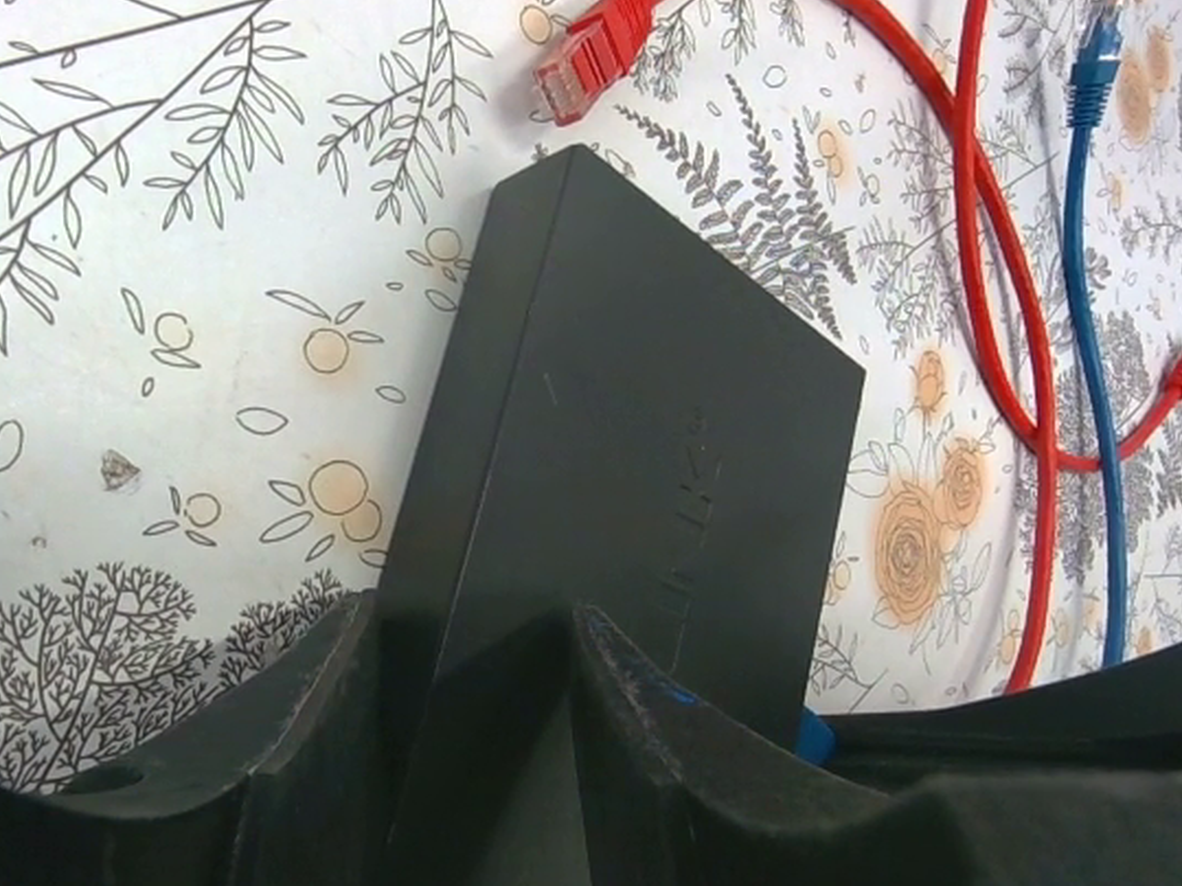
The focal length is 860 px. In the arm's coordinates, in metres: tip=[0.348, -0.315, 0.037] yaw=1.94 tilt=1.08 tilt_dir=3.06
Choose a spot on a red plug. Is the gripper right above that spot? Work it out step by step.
Red plug: pixel (597, 51)
Where the gripper would land: (477, 625)
Error right in the image ≈ 0.018 m
Error up in the image ≈ 0.104 m
Image right, in the arm's axes = (cos(yaw), sin(yaw)) = (cos(1.94), sin(1.94)) = (-0.361, 0.933)
Image up, in the arm's axes = (-sin(yaw), cos(yaw)) = (-0.933, -0.361)
Move = error right × image right + error up × image up = 0.018 × (-0.361, 0.933) + 0.104 × (-0.933, -0.361) = (-0.104, -0.021) m
Goal = tip + move = (0.348, -0.315) + (-0.104, -0.021) = (0.244, -0.336) m
Length of the move = √((-0.104)² + (-0.021)²) = 0.106 m
Lined up (within 0.02 m)? 0.106 ≥ 0.02, so no
